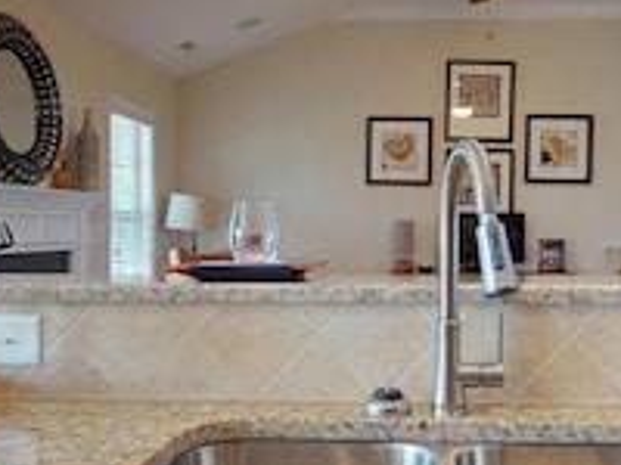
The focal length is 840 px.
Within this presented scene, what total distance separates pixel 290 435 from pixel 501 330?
0.36m

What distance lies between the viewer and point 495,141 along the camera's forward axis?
5.98 meters

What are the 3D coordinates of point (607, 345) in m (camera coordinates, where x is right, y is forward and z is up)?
(0.46, 1.24, -0.17)

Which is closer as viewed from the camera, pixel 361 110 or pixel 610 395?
pixel 610 395

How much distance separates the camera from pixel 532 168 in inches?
233

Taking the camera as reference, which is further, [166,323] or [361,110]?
[361,110]

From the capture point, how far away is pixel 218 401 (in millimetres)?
1327

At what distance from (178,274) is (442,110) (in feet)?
15.8

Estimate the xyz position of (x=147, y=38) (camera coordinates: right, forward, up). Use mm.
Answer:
(-994, 5448, 1233)

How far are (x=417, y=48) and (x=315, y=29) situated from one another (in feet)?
2.56

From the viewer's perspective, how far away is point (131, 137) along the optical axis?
576 cm

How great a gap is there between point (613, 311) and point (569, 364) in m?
0.11

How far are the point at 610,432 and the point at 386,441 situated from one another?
311 millimetres

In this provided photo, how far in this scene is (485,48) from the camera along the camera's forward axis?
604 centimetres

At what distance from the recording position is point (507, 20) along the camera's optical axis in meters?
6.01

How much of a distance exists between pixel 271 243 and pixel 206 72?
5.05 meters

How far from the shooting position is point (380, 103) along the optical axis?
619 centimetres

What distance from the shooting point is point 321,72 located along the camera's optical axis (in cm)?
625

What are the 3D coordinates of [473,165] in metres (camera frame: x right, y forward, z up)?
(0.24, 1.16, 0.09)

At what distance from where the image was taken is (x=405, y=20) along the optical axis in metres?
6.14

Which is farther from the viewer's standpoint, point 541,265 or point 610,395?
point 541,265
